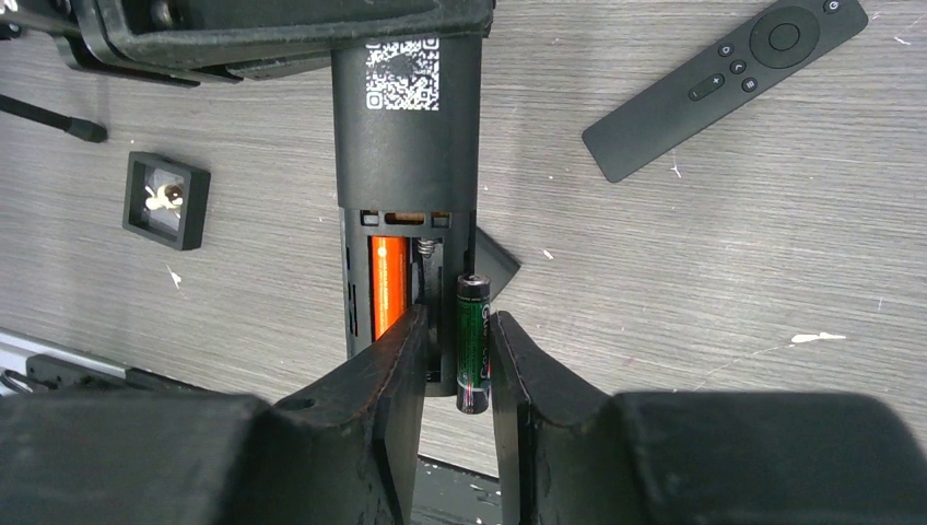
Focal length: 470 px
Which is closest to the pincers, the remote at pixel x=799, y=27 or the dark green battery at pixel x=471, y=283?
The dark green battery.
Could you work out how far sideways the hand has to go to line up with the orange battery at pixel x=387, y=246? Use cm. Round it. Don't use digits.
Left two centimetres.
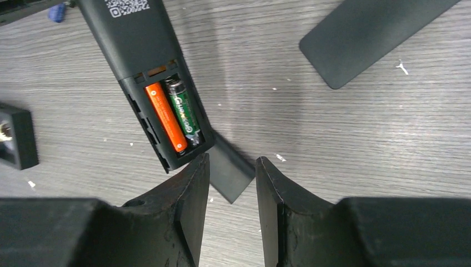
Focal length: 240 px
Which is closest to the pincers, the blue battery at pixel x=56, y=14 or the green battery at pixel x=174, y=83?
The green battery.
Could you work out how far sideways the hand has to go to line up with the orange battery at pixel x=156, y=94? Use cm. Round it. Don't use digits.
Left four centimetres.
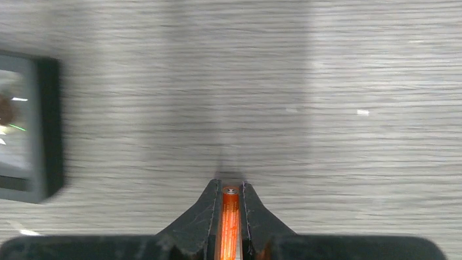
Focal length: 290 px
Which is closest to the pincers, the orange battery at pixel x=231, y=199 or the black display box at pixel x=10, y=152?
The orange battery.
